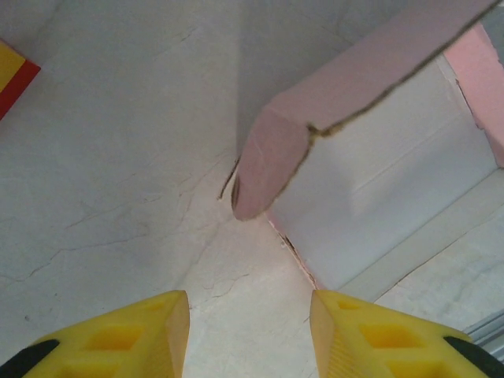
Is the fingertip distance to the yellow-and-red block at pixel (18, 71) shorter than 5 inches? True or false?

False

